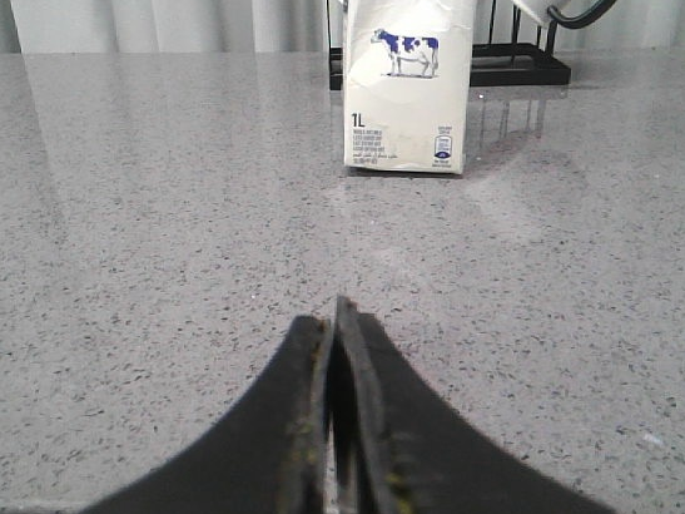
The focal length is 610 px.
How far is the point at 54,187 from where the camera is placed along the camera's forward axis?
0.38 metres

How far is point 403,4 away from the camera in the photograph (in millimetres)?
333

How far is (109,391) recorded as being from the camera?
220mm

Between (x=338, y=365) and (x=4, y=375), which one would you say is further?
(x=4, y=375)

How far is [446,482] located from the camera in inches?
2.62

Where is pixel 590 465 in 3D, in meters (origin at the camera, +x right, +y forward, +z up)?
(0.073, 0.190, -0.061)

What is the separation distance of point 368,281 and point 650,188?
0.19 meters

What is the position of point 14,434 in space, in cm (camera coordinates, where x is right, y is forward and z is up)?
(-10.6, 20.3, -5.7)

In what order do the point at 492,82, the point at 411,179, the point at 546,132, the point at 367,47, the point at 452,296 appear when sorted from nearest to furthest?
1. the point at 452,296
2. the point at 367,47
3. the point at 411,179
4. the point at 546,132
5. the point at 492,82

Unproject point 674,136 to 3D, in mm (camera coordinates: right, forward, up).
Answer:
(237, 442, 87)

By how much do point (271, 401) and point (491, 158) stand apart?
0.35 meters

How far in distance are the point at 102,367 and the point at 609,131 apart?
38.8 centimetres

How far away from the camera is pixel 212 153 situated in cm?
42.8

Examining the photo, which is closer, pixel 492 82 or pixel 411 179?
pixel 411 179

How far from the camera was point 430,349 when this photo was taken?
0.778ft

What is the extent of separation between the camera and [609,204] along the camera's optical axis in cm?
34.4

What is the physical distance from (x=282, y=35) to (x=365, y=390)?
0.70 meters

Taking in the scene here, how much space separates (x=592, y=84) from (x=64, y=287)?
1.626ft

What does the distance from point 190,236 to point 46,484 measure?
15.5 centimetres

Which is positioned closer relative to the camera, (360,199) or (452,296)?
(452,296)

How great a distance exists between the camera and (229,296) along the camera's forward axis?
27.1 centimetres

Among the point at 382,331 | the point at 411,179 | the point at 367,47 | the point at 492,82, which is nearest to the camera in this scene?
the point at 382,331

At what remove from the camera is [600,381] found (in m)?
0.22
